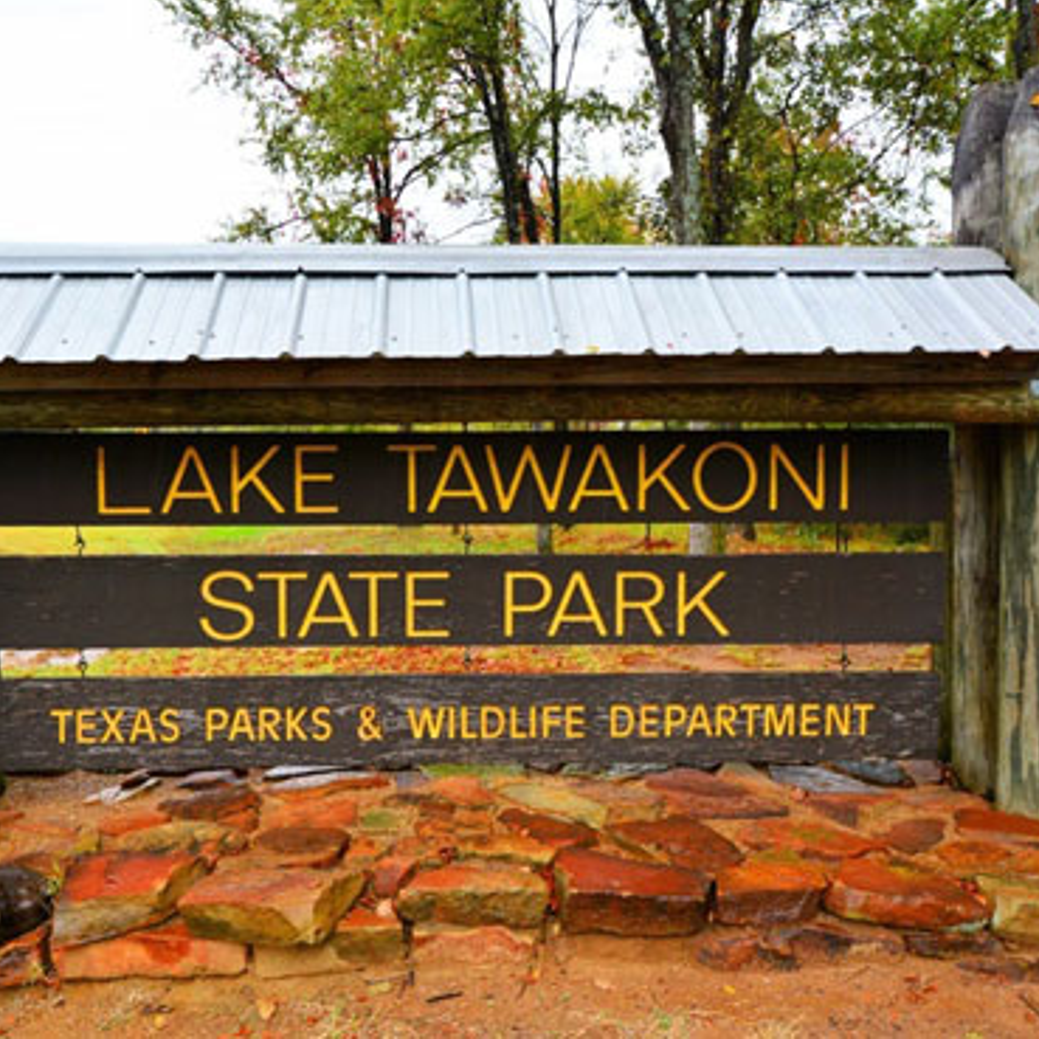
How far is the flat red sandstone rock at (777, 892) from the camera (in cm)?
288.9
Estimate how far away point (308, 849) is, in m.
3.235
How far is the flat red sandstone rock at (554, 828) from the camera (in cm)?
335.9
